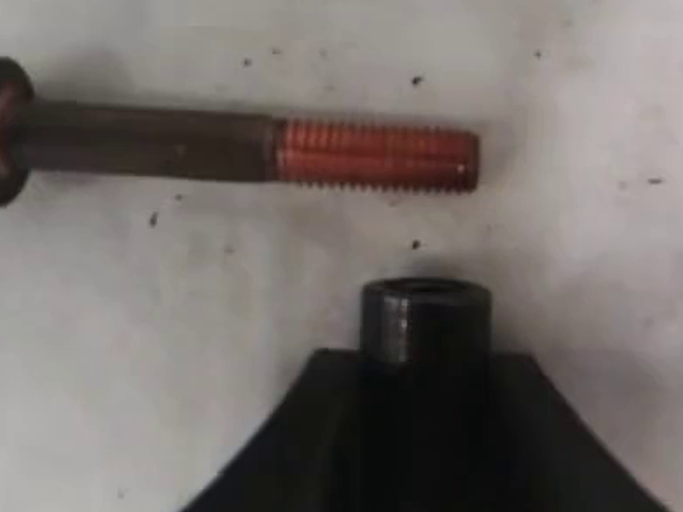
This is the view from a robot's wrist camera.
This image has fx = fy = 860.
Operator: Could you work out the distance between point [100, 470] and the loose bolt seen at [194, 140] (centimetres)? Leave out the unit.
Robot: 5.5
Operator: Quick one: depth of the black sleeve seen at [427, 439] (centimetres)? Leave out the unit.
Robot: 10.9
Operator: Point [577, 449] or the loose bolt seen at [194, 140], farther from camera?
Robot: loose bolt seen at [194, 140]
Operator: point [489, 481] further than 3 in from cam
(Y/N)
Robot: Y
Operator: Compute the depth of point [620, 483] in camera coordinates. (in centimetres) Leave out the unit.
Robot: 8.4
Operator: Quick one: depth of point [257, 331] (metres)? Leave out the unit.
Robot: 0.132
